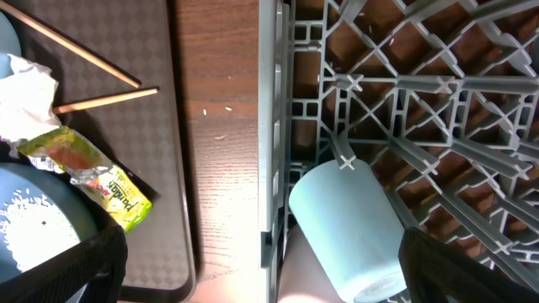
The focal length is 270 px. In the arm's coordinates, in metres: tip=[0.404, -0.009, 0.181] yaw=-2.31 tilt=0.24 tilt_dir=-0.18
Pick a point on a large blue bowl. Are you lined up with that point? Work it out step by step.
Large blue bowl: pixel (21, 176)
Spot straight below the gripper: (291, 149)
Gap right in the image: about -0.304 m
Gap up in the image: about -0.043 m
Image right, in the arm's axes = (cos(yaw), sin(yaw)) = (cos(-2.31), sin(-2.31)) = (-0.674, -0.739)
Image up, in the arm's axes = (-sin(yaw), cos(yaw)) = (0.739, -0.674)
Move = gap right * image right + gap up * image up = -0.304 * (-0.674, -0.739) + (-0.043) * (0.739, -0.674) = (0.173, 0.254) m
Goal = tip + move = (0.404, -0.009) + (0.173, 0.254) = (0.577, 0.245) m
Distance to move = sqrt(0.173^2 + 0.254^2) = 0.307 m
Lined up (within 0.02 m)? 0.307 >= 0.02, so no
